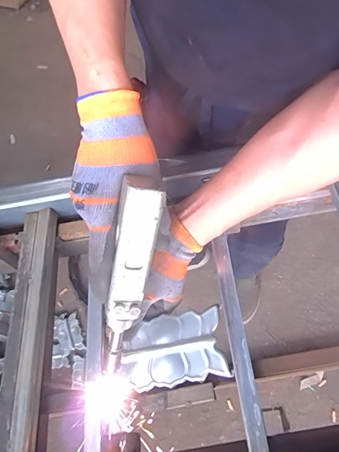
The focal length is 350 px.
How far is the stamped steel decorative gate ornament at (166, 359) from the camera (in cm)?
39.7
